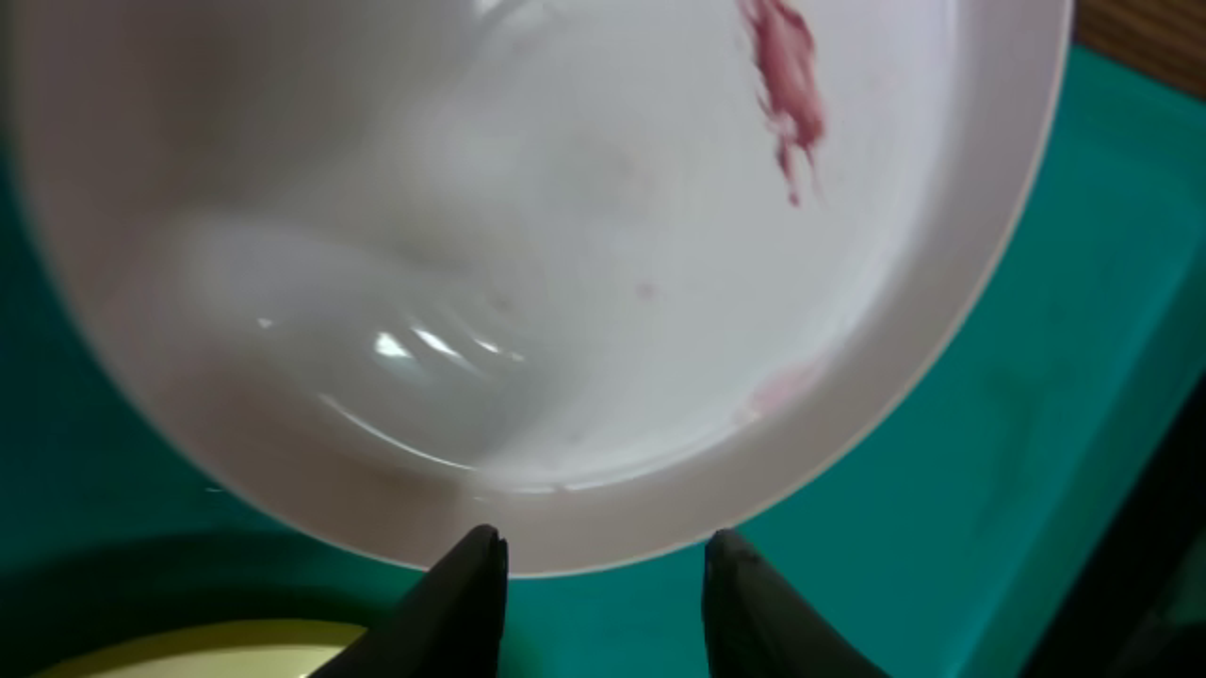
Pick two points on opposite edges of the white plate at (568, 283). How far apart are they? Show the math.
Real size ≈ 23.2 cm
Edges: (61, 289), (982, 289)
Apparent size = 982 - 61 = 921 px
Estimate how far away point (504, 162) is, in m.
0.13
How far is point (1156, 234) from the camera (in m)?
0.21
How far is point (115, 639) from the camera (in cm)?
14.3
